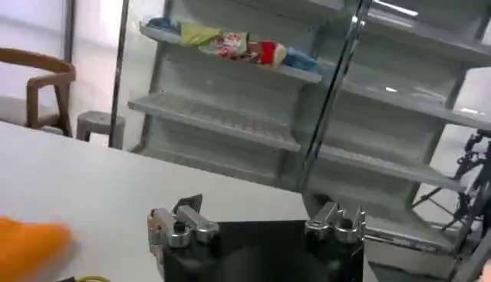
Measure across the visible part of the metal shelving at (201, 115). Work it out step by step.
Actual size ≈ 87.9 cm
Endpoints: (138, 99), (294, 139)
Size in pixels = √((294 - 138)² + (139 - 99)²) = 161 px
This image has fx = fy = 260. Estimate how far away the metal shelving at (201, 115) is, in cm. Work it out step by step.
Depth = focal length × actual size / size in pixels = 260 × 87.9 / 161 = 142.0 cm
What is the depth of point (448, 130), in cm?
153.2
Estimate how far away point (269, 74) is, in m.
1.555
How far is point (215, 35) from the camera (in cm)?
115.2
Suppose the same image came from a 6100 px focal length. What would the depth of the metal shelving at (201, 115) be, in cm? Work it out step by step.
Depth = focal length × actual size / size in pixels = 6100 × 87.9 / 161 = 3330.4 cm
